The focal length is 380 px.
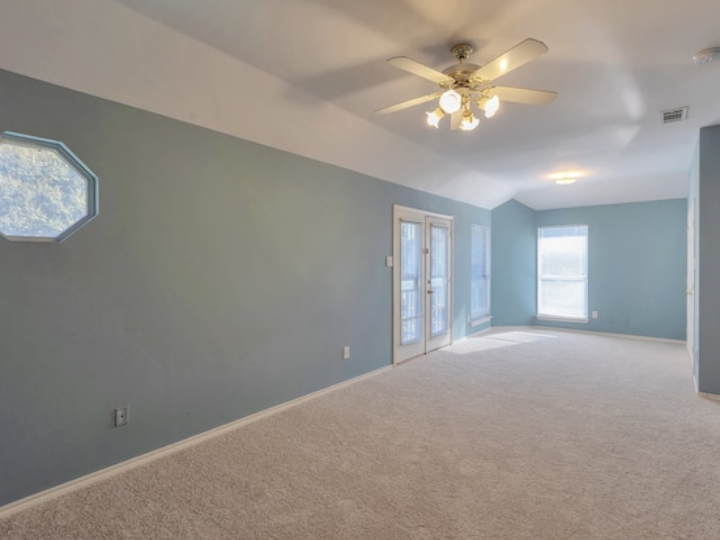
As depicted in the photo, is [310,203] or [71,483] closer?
[71,483]

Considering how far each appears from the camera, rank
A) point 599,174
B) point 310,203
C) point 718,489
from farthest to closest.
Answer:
point 599,174 > point 310,203 > point 718,489

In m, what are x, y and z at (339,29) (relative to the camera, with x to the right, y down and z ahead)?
(-0.12, -1.40, 2.23)

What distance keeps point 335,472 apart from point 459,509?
812mm

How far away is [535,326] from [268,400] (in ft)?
20.4

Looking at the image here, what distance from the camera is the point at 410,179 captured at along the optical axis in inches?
198

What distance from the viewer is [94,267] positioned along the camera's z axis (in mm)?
2457

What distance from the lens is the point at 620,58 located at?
8.02 feet

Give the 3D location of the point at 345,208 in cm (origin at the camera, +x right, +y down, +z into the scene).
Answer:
(-15, -68, 423)

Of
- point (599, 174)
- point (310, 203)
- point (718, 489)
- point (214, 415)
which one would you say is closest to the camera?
point (718, 489)

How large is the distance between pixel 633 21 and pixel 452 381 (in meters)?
3.51

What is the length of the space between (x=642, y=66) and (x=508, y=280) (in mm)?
5317

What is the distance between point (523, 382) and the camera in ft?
13.7

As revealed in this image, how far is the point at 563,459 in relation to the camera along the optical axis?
254cm

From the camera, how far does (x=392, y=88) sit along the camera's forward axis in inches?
116

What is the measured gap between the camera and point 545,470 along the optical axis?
2.41m

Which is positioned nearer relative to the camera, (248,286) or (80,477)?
(80,477)

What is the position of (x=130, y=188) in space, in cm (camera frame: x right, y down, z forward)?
(-151, -53, 260)

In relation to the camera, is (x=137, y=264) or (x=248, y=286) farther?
(x=248, y=286)

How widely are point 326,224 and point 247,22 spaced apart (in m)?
2.03

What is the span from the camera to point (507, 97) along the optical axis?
231 cm

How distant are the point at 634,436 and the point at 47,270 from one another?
4.17m

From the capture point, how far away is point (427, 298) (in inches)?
218
